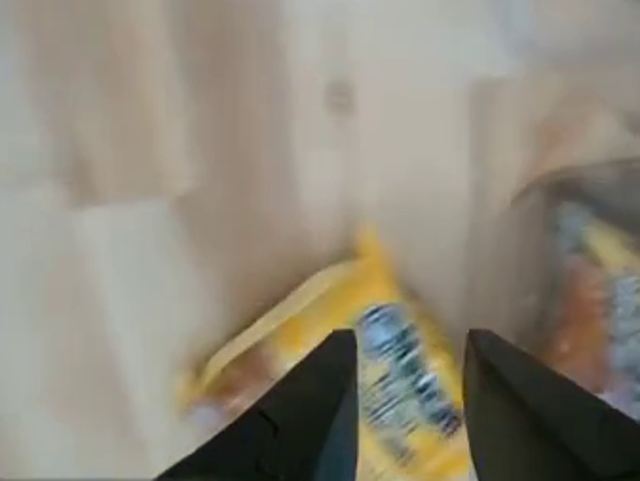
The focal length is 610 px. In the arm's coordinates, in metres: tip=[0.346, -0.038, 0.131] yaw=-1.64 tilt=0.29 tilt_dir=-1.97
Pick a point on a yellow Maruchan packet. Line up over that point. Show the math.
Yellow Maruchan packet: pixel (413, 459)
Going straight down, the gripper lands at: (294, 147)
Offset right in the picture ≈ 0.038 m
Offset up in the picture ≈ -0.126 m
Picture right, in the arm's axes = (cos(yaw), sin(yaw)) = (cos(-1.64), sin(-1.64)) = (-0.069, -0.998)
Picture up, in the arm's axes = (-sin(yaw), cos(yaw)) = (0.998, -0.069)
Move = offset right * picture right + offset up * picture up = 0.038 * (-0.069, -0.998) + (-0.126) * (0.998, -0.069) = (-0.128, -0.029) m
Goal = tip + move = (0.346, -0.038) + (-0.128, -0.029) = (0.218, -0.067) m
Distance to move = sqrt((-0.128)^2 + (-0.029)^2) = 0.131 m
Lined up before moving (within 0.02 m)? 0.131 >= 0.02, so no
